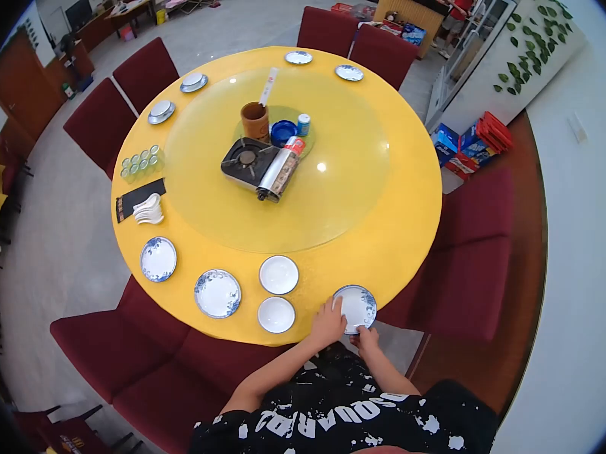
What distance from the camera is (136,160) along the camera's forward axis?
786 mm

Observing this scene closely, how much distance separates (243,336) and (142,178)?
76.2 cm

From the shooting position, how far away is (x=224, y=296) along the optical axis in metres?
0.710

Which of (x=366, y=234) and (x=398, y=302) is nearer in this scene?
(x=366, y=234)

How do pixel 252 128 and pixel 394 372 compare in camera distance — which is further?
pixel 252 128

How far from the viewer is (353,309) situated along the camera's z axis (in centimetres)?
71.1

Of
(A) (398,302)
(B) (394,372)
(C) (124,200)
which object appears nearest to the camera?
(B) (394,372)

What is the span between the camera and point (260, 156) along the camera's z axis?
76.4 cm

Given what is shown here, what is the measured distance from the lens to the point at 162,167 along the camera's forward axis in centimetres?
83.4

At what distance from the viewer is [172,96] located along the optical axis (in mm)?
977

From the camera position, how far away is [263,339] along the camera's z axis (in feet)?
2.258

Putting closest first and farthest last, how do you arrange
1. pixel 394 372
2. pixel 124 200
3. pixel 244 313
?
pixel 394 372, pixel 244 313, pixel 124 200

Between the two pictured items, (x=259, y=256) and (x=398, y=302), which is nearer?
(x=259, y=256)

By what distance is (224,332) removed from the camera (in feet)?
2.242

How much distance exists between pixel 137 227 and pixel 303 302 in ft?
2.259

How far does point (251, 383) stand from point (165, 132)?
3.511 ft

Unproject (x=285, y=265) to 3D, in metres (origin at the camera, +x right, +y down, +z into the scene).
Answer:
(-0.050, 0.110, 0.662)

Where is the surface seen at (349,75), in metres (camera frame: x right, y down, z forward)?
(0.245, -0.835, 1.071)

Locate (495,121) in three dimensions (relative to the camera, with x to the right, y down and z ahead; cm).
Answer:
(144.2, -80.4, 118.0)

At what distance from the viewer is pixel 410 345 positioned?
1.362 m

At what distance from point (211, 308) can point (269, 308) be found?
0.201 metres

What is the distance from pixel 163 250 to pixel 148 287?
15.0cm

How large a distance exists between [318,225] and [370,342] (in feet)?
1.377
